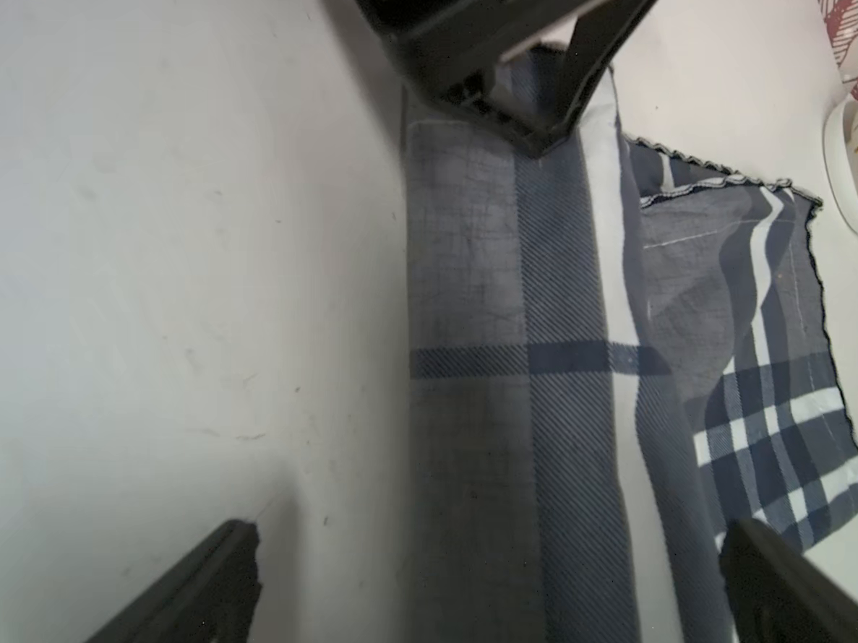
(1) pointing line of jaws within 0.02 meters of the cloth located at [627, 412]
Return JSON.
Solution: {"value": false}
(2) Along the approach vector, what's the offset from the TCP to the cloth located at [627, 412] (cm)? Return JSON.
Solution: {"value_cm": 4.1}
